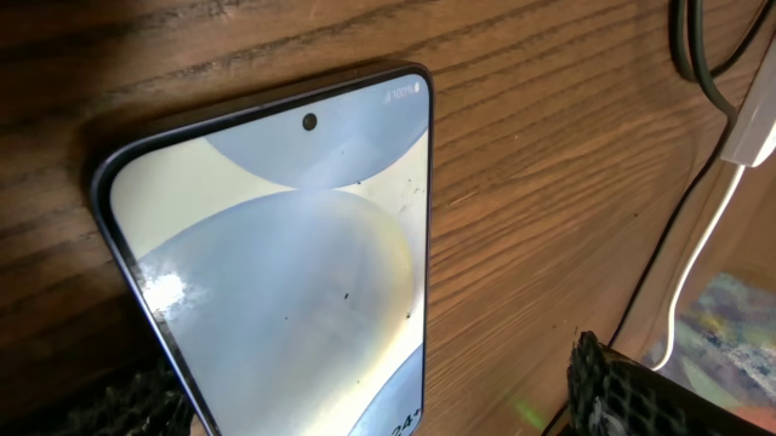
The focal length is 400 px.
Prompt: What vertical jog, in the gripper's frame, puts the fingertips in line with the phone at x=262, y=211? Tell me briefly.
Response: 1.5 inches up in the wrist view.

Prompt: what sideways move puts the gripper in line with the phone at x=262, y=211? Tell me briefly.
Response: Something like 1.0 inches left.

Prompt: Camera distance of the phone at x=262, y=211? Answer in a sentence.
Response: It's roughly 3.2 inches from the lens.

